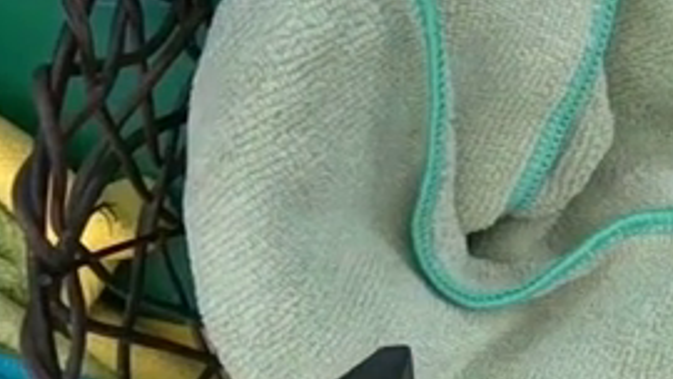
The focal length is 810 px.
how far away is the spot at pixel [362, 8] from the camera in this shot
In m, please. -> 0.163 m
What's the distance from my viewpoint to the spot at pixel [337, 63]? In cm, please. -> 16.6 cm
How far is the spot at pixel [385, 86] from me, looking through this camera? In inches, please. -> 6.8 in
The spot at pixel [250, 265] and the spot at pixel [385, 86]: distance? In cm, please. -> 4.6 cm
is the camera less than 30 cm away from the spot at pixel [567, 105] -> Yes
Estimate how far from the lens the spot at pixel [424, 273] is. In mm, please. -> 199 mm
